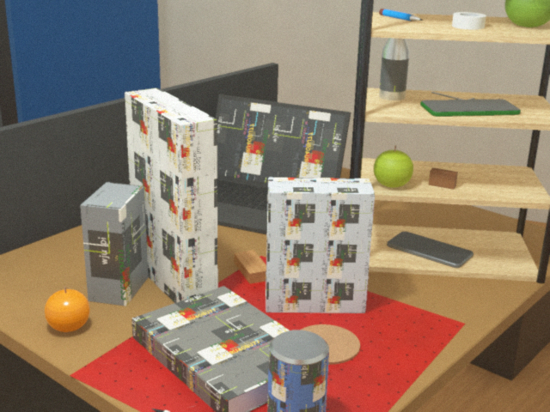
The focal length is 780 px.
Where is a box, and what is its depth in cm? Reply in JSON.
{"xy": [114, 243], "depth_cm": 119.9}
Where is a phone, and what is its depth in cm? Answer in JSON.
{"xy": [430, 249], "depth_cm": 141.7}
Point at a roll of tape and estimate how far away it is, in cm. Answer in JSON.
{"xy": [468, 21], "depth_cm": 123.4}
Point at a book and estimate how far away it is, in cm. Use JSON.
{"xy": [213, 347], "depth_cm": 108.0}
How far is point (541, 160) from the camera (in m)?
3.58
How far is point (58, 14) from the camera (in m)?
2.85
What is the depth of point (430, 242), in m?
1.44
